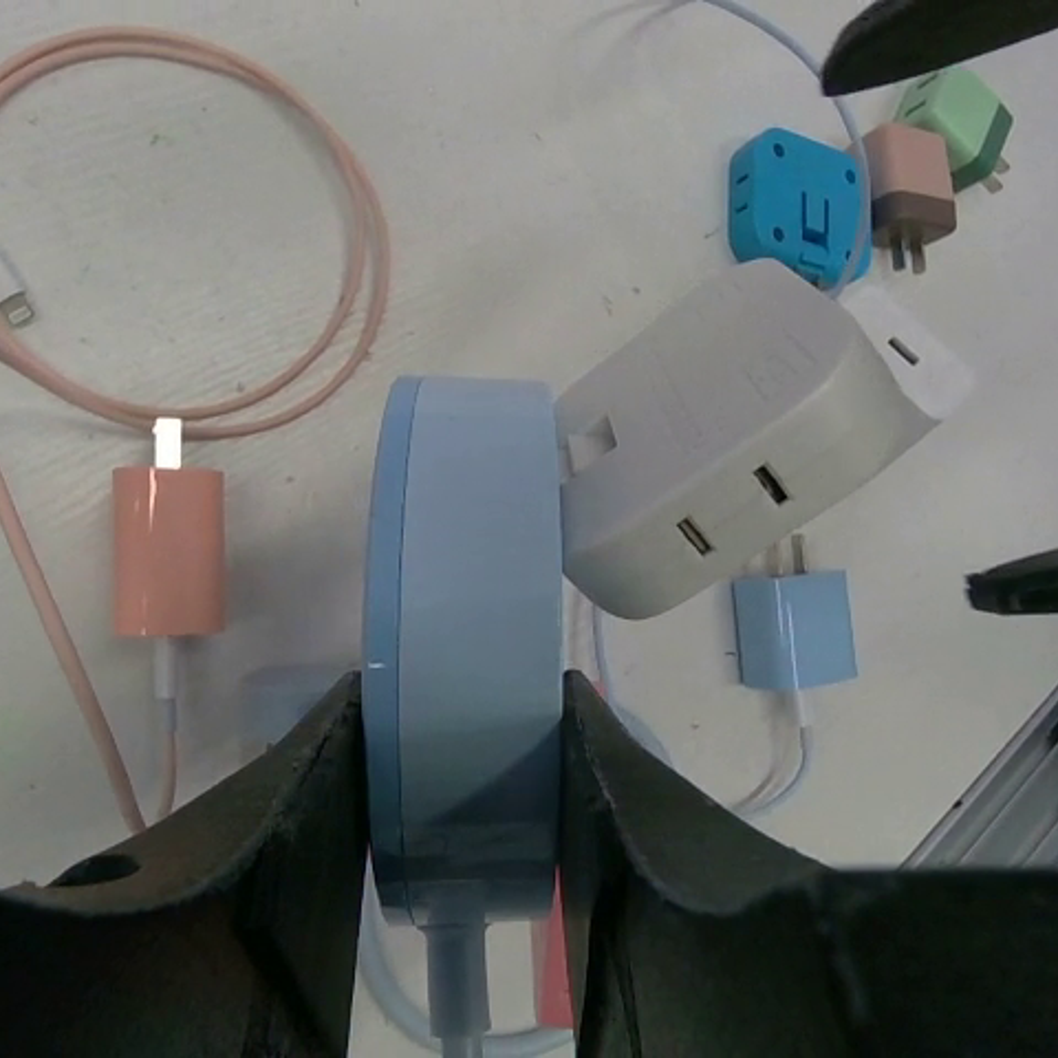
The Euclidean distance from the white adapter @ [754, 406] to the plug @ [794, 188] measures 274 millimetres.
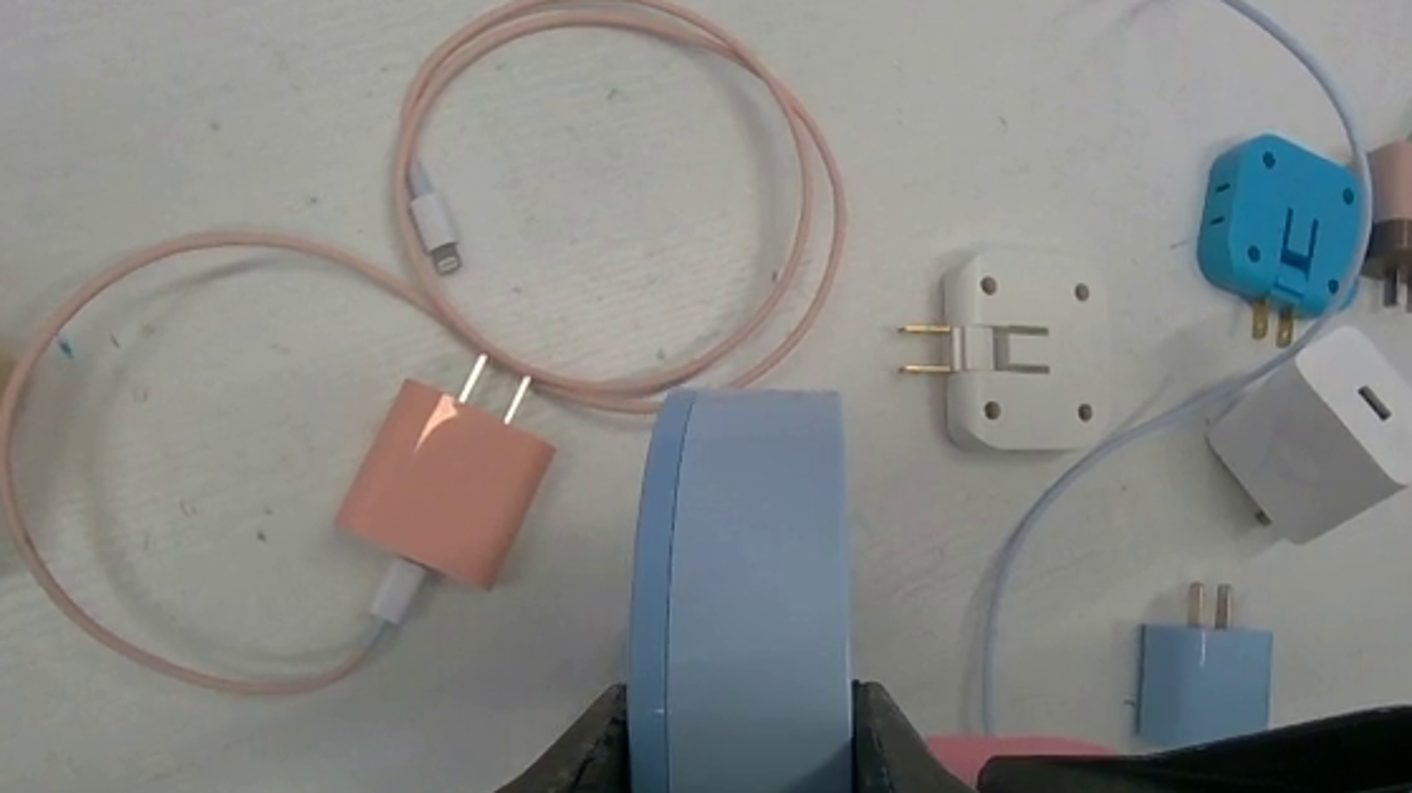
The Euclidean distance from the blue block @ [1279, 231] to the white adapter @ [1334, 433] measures 90 millimetres.
